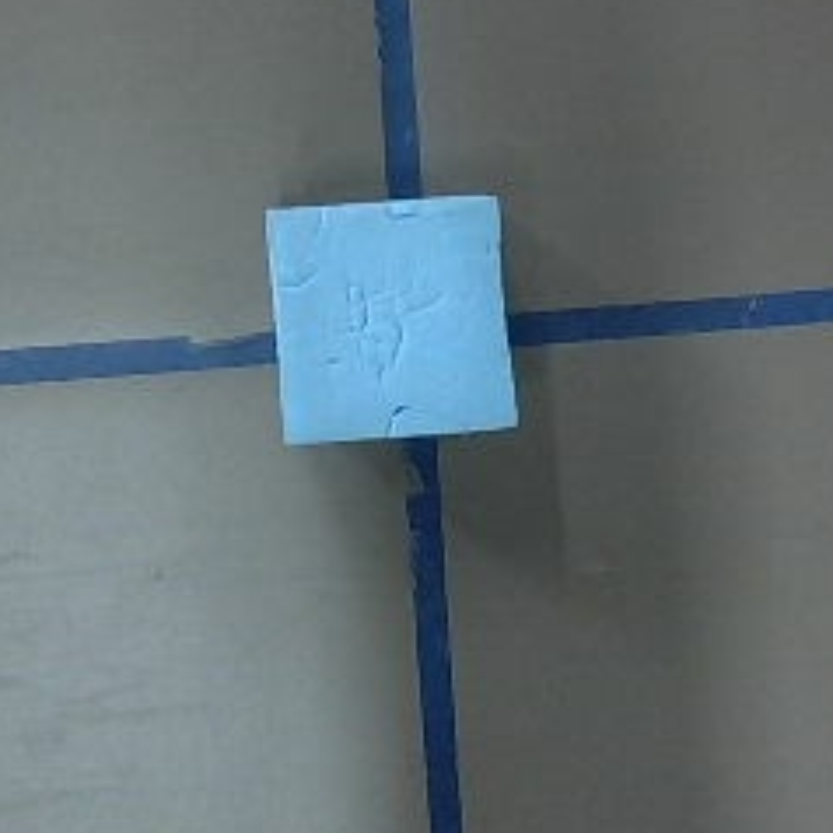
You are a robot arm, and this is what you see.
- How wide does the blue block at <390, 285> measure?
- About 5.7cm.
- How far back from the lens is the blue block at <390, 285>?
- The blue block at <390, 285> sits about 41.1cm away.
